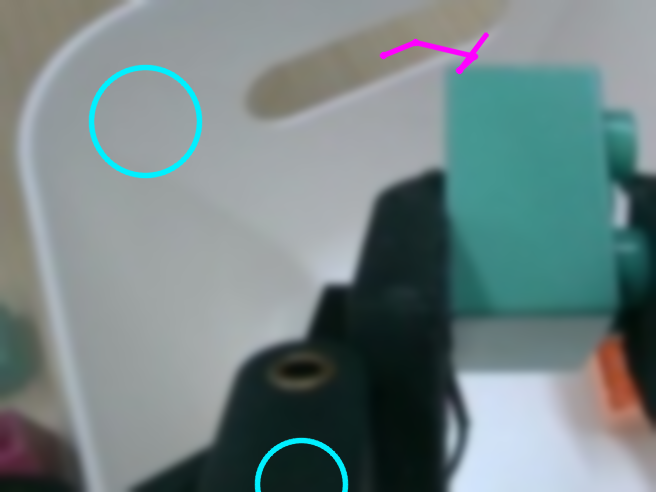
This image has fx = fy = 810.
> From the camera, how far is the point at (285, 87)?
Roughly 36.5 centimeters.
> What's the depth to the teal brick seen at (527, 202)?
Roughly 9.4 centimeters.
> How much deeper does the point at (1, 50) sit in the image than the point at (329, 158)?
Roughly 13.8 centimeters.
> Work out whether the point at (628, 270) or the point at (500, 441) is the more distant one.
The point at (500, 441).
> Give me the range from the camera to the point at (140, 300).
Roughly 20.4 centimeters.
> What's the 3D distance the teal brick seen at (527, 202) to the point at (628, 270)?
Roughly 1.4 centimeters.
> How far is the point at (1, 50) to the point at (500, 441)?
Roughly 29.2 centimeters.
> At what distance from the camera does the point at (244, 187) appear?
Roughly 25.9 centimeters.
